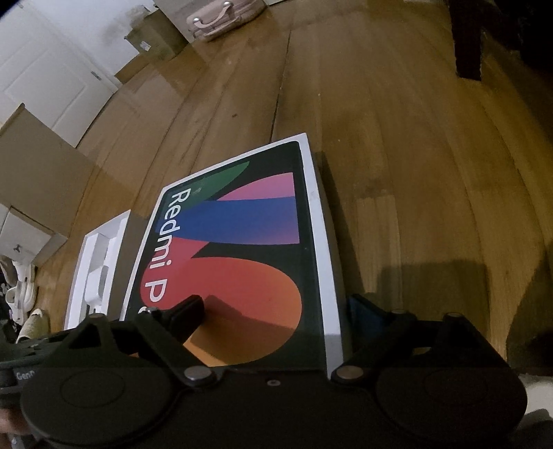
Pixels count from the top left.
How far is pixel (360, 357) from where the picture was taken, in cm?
Around 6.5 centimetres.
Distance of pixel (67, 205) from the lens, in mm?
Around 550 millimetres.
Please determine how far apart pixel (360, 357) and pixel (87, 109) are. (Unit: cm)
Around 196.8 centimetres.
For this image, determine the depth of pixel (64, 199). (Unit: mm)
Around 543 millimetres.
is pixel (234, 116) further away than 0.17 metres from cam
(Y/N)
Y.
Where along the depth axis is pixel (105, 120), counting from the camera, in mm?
Around 1001 millimetres.
